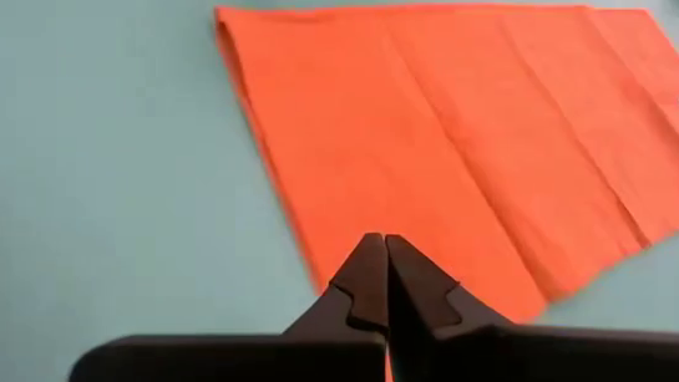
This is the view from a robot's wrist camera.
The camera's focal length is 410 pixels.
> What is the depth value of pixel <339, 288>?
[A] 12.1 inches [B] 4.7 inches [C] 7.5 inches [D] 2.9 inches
D
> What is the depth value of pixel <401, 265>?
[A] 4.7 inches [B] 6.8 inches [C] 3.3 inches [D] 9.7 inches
C
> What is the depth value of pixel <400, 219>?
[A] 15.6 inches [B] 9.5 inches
B
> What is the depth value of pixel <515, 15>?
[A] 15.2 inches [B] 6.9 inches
A
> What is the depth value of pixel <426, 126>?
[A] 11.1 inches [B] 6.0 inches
A
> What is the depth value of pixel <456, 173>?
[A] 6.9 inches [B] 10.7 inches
B
